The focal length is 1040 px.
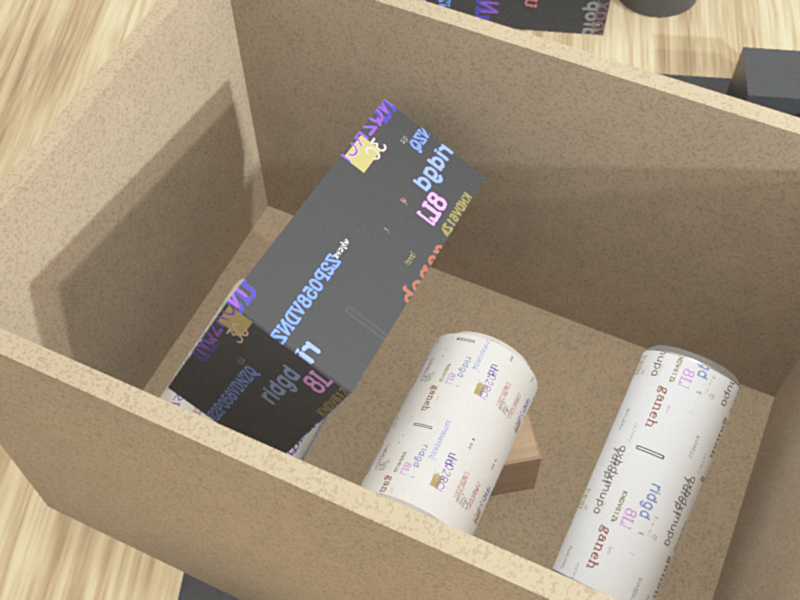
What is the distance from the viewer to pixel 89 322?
563 mm

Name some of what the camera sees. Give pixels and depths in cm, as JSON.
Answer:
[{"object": "box", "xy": [330, 285], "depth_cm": 47.7}, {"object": "jar", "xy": [455, 429], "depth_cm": 52.0}]

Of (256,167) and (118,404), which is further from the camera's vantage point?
(256,167)

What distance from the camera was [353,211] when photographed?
50.3cm

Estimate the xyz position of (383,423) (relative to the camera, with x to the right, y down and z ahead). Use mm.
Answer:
(-10, 76, 640)

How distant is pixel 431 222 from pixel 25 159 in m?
0.19

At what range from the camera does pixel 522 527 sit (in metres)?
0.60

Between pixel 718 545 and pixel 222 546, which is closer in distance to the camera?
pixel 222 546

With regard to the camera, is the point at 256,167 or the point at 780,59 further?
the point at 780,59

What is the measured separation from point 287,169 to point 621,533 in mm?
323

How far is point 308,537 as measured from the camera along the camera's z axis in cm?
43.1

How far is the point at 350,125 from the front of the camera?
0.62 m

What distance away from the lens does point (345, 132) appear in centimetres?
62.7

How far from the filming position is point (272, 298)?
18.10 inches

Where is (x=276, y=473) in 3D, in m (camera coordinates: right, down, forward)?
(-0.046, 0.065, 0.389)

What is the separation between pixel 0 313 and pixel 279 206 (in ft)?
0.89

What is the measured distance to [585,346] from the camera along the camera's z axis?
0.67 metres

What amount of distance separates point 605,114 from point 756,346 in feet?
0.61
